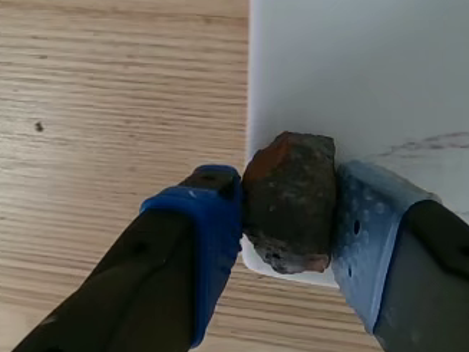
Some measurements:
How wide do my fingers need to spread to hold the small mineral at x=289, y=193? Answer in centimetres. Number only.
2
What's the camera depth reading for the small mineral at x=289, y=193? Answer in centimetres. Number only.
12
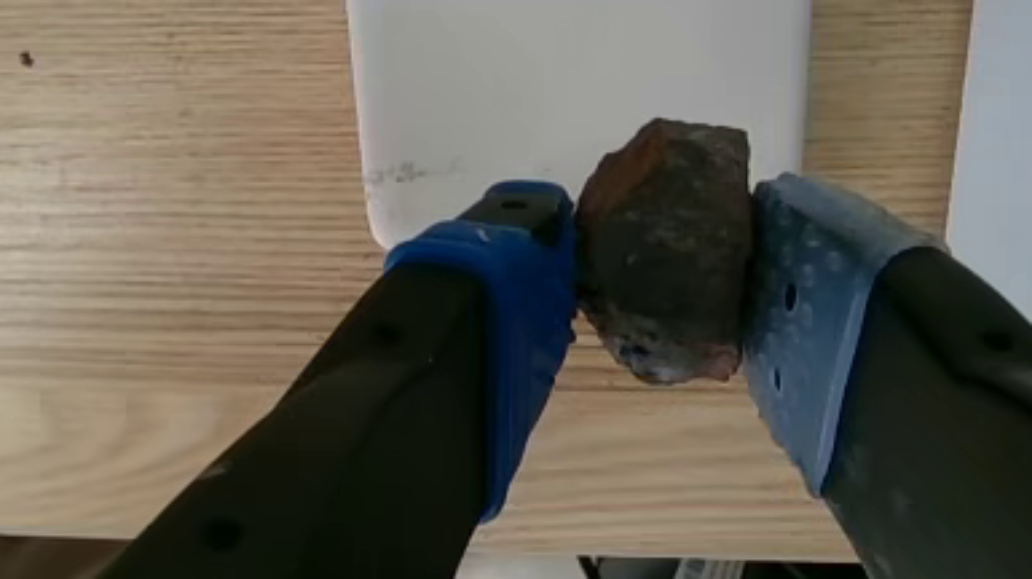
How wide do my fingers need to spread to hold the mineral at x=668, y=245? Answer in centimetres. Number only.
2
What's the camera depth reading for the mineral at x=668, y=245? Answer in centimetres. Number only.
12
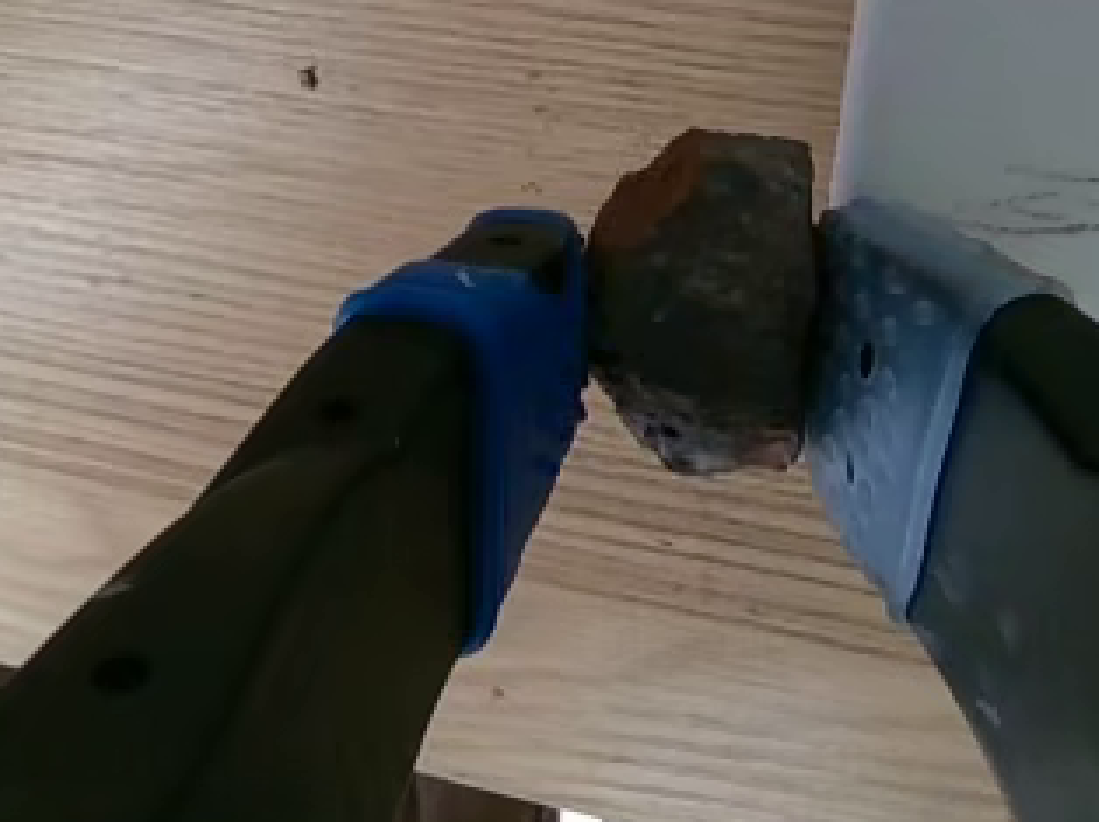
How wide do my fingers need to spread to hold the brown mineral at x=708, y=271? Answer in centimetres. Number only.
2
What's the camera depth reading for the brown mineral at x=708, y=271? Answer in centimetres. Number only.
12
